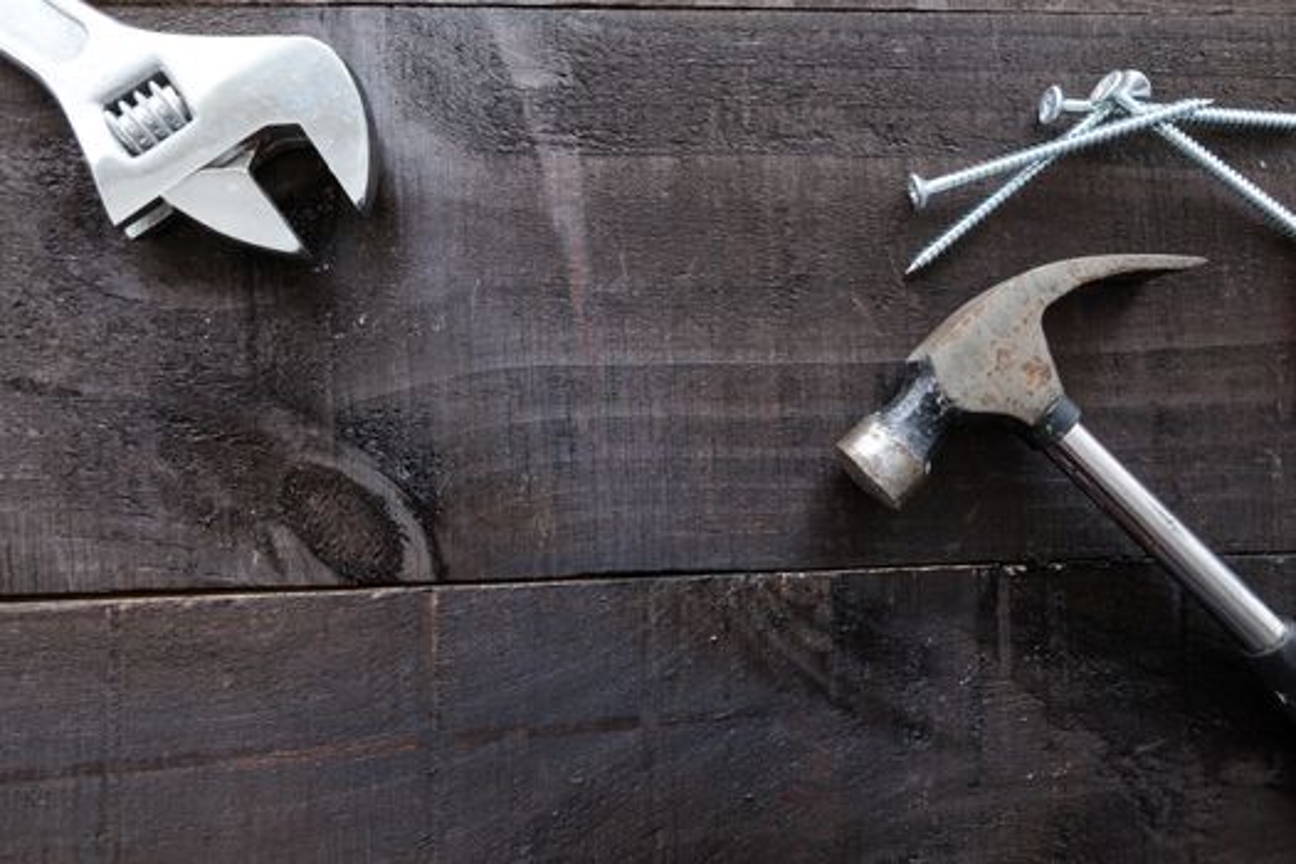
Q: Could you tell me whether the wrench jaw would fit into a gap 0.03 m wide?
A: No
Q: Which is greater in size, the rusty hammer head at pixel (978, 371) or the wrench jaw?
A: The rusty hammer head
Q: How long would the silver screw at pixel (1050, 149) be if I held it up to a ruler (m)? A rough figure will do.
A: Roughly 0.10 m
